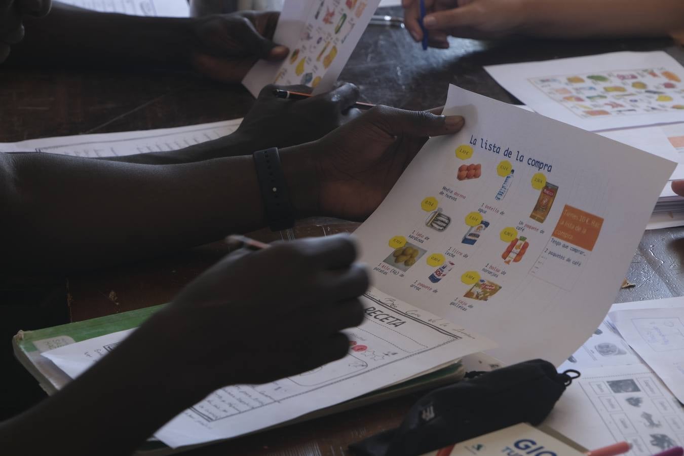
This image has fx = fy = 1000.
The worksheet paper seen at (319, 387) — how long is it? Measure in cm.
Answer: My estimate is 30.5 centimeters.
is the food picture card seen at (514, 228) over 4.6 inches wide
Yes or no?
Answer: yes
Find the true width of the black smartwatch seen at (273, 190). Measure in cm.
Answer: Around 2.3 centimeters, I'd say.
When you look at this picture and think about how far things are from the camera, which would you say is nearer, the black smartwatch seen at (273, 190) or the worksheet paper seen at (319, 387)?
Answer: The worksheet paper is closer to the camera.
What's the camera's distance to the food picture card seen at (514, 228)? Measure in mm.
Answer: The food picture card seen at (514, 228) sits about 815 millimeters away.
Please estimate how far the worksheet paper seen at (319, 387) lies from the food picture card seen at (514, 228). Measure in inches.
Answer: That's roughly 8.7 inches.
